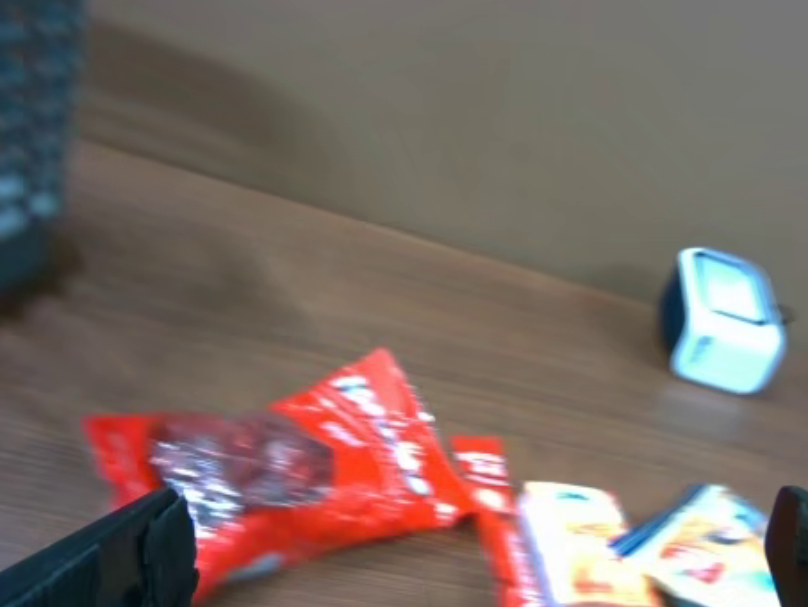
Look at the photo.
Operator: Relative to my gripper, is the red candy bag at (307, 477) on the left or the right?
a: right
b: left
Robot: b
Operator: Measured only along the gripper's pointing direction, how far away from the fingertips is the red candy bag at (307, 477)?
a: 13.0 cm
b: 35.4 cm
c: 21.5 cm
Robot: a
